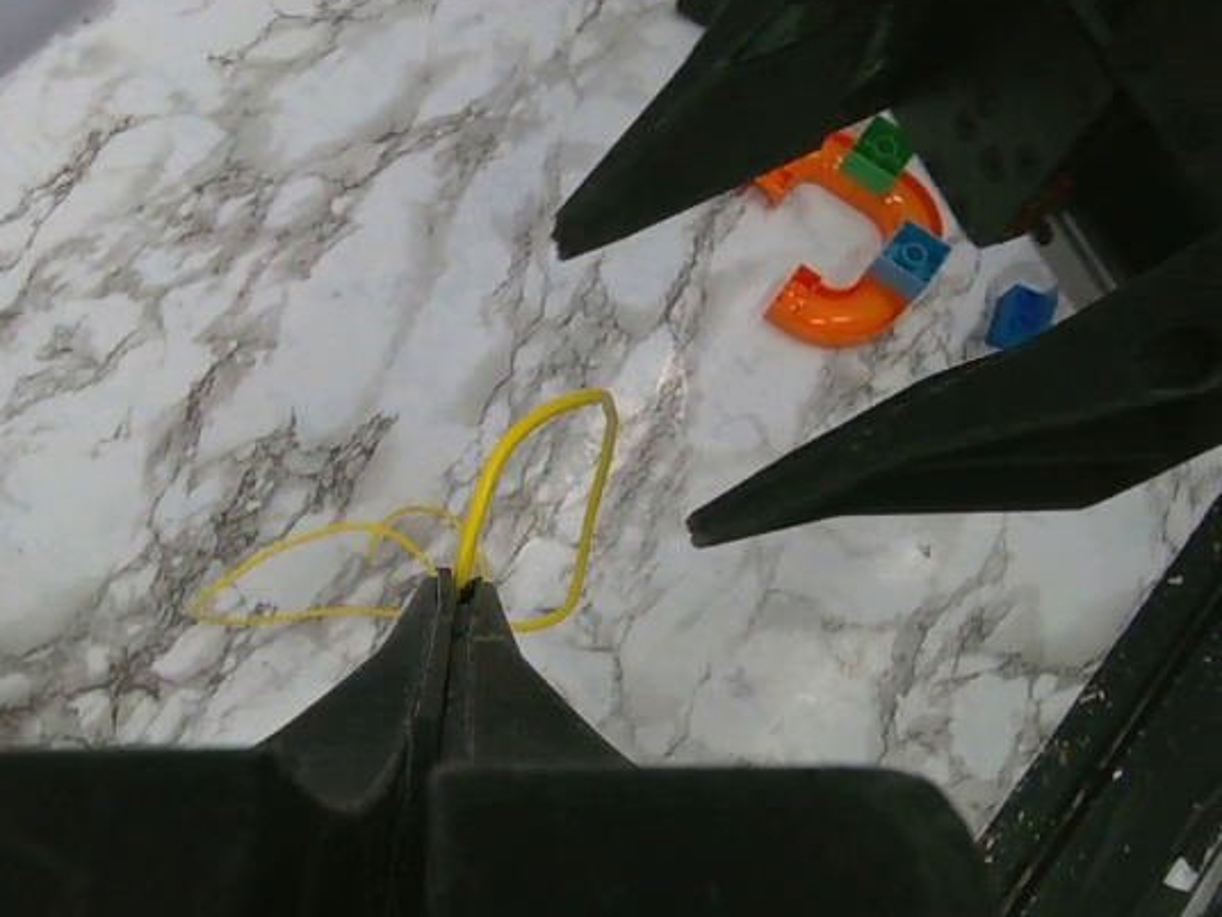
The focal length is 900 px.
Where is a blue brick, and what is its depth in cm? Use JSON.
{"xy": [915, 252], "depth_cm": 49.5}
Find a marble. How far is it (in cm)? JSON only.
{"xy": [215, 290], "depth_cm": 51.5}
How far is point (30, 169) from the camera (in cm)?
53.1
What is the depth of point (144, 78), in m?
0.55
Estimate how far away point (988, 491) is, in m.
0.17
